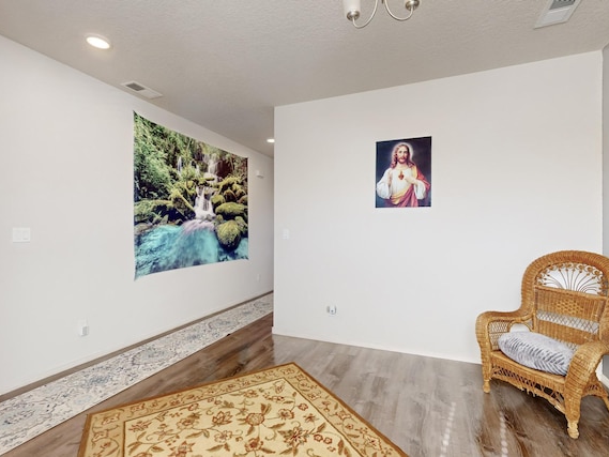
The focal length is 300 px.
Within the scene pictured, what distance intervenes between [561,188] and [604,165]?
0.33 meters

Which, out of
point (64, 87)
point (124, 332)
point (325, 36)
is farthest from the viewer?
point (124, 332)

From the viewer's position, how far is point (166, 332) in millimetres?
3642

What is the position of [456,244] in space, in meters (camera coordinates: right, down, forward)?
(1.45, 0.15, 2.85)

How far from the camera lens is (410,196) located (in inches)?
118

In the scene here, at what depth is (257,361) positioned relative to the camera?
2861mm

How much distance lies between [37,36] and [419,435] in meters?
3.84

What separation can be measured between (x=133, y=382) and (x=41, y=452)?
759mm

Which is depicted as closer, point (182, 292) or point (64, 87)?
point (64, 87)

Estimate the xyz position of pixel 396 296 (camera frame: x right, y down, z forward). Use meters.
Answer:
(0.95, 0.70, 3.08)

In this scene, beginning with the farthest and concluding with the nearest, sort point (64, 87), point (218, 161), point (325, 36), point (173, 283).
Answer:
point (218, 161), point (173, 283), point (64, 87), point (325, 36)

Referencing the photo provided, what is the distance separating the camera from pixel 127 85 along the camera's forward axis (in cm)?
306

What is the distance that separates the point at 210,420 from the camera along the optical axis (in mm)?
1971

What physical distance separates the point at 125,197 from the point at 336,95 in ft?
8.21

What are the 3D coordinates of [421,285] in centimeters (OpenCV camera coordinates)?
(116, 57, 298)

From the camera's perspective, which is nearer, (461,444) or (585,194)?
(461,444)

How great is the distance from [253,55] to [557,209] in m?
2.88

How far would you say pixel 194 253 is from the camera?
4097 mm

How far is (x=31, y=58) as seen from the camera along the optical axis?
2503 mm

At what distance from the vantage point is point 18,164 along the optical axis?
96.1 inches

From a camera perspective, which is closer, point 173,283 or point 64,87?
point 64,87

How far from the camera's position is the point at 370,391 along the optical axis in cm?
231

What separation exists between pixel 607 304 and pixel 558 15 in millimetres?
1982
